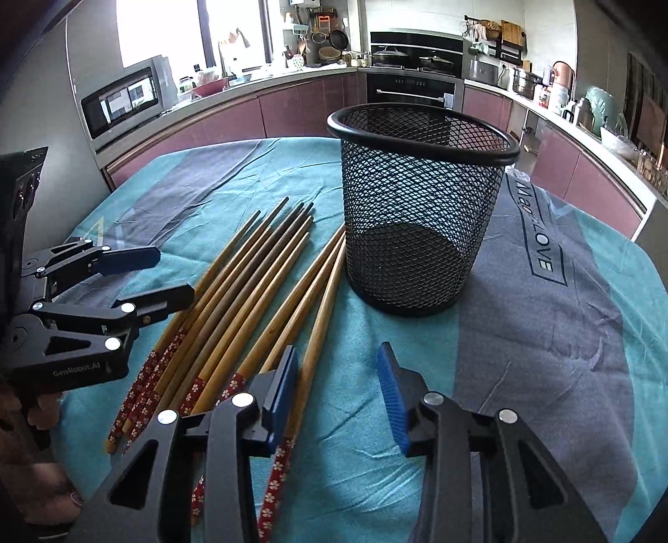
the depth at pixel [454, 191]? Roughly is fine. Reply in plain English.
In camera coordinates, pixel [454, 191] has a depth of 0.08m.
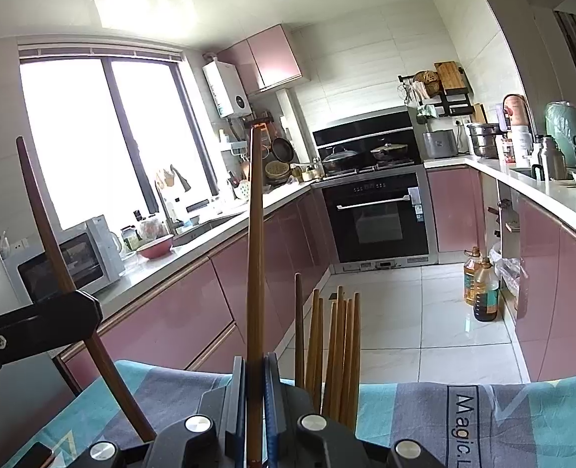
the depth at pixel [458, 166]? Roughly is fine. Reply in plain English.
In camera coordinates, pixel [458, 166] has a depth of 1.92m.
